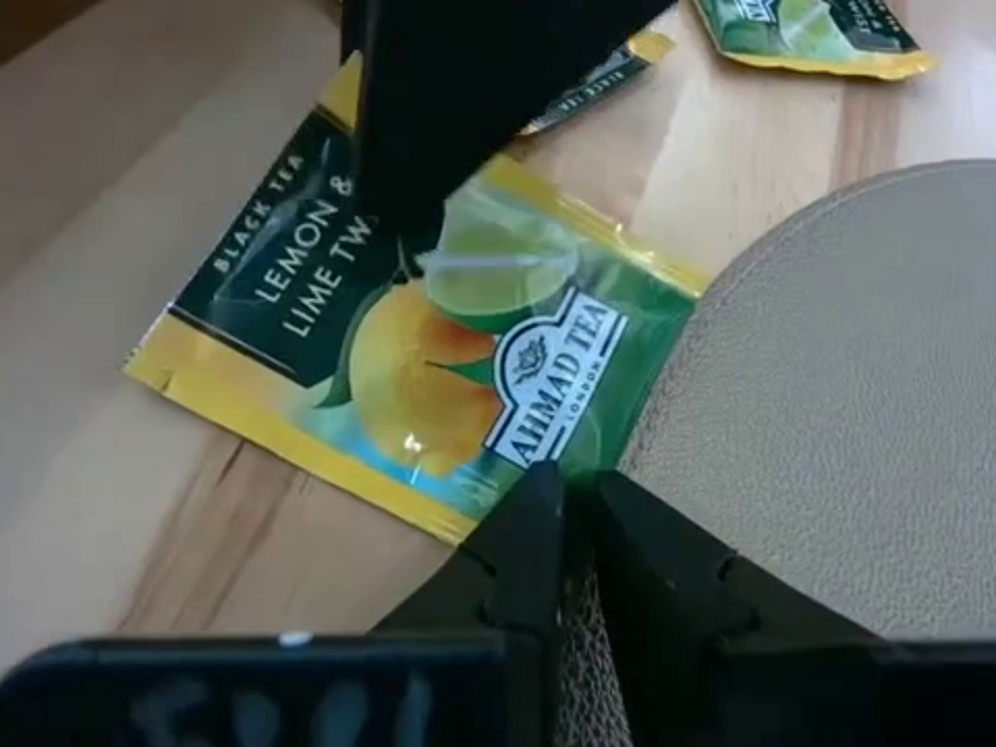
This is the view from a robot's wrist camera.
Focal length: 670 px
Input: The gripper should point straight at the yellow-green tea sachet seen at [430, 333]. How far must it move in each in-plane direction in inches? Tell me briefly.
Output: 0.9 inches left and 1.1 inches up, roughly.
